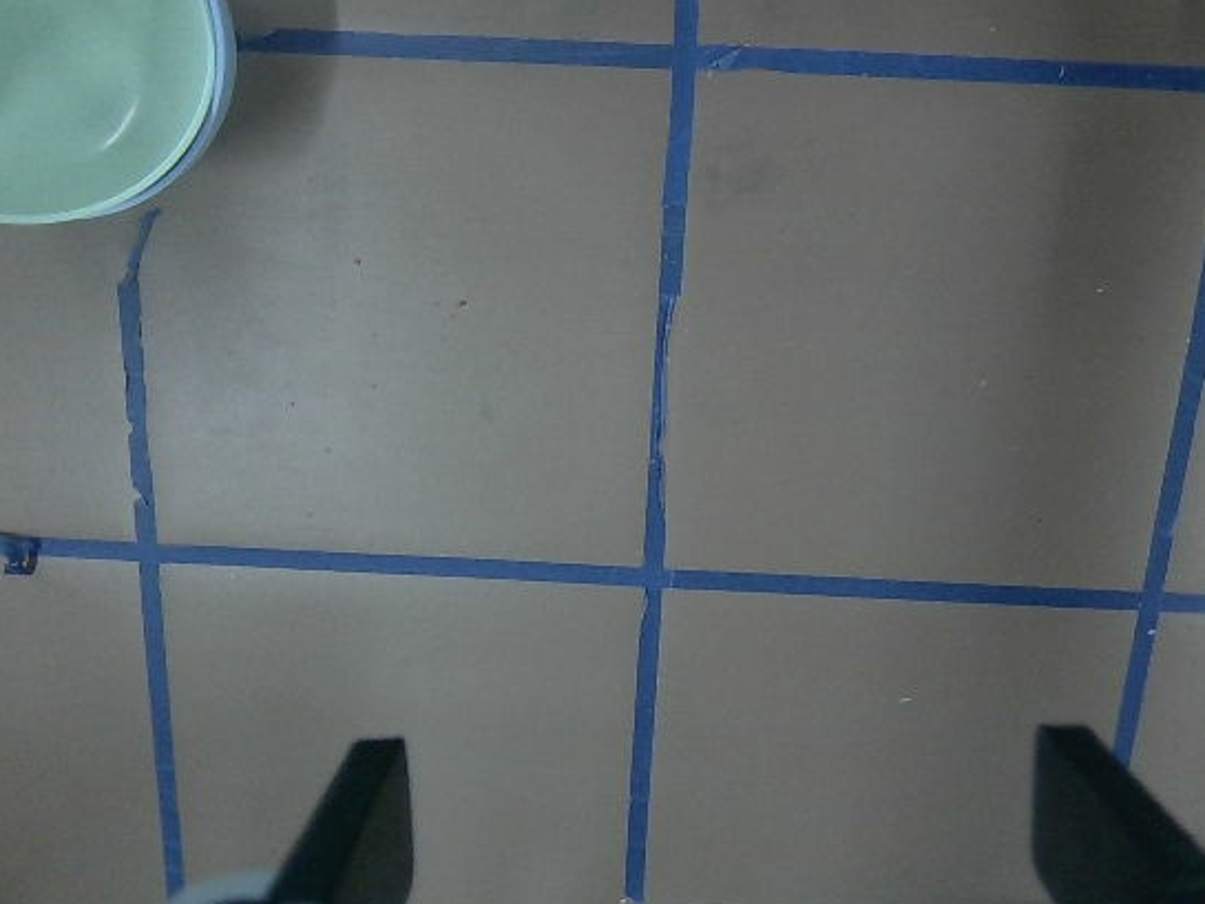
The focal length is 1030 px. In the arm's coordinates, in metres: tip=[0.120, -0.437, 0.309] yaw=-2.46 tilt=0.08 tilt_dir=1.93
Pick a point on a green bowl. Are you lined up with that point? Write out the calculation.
Green bowl: at (49, 34)
Spot straight below the gripper: (683, 383)
Offset right in the image ≈ -0.264 m
Offset up in the image ≈ 0.157 m
Image right, in the arm's axes = (cos(yaw), sin(yaw)) = (cos(-2.46), sin(-2.46)) = (-0.777, -0.630)
Image up, in the arm's axes = (-sin(yaw), cos(yaw)) = (0.630, -0.777)
Move = offset right * image right + offset up * image up = -0.264 * (-0.777, -0.630) + 0.157 * (0.630, -0.777) = (0.304, 0.044) m
Target = tip + move = (0.120, -0.437) + (0.304, 0.044) = (0.424, -0.393) m
Distance to move = sqrt(0.304^2 + 0.044^2) = 0.307 m
Lined up (within 0.02 m)? 0.307 >= 0.02, so no
